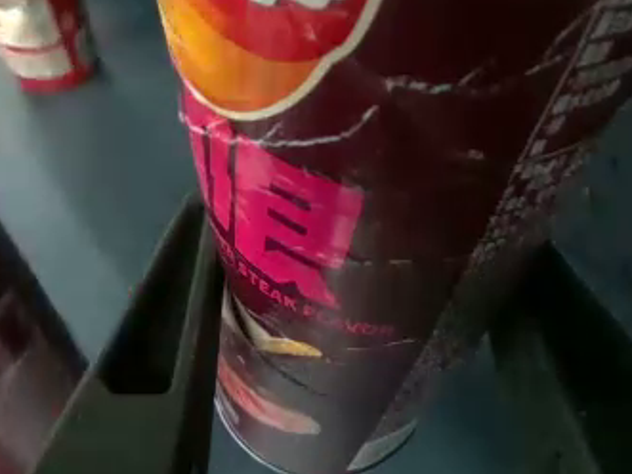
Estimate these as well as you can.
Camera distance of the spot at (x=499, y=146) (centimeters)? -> About 6.3 centimeters.
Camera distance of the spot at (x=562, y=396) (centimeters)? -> About 8.4 centimeters.
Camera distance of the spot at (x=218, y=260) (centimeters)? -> About 10.6 centimeters.
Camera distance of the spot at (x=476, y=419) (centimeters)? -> About 31.0 centimeters.
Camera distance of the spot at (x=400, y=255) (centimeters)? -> About 7.6 centimeters.
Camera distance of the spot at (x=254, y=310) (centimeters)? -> About 9.7 centimeters.
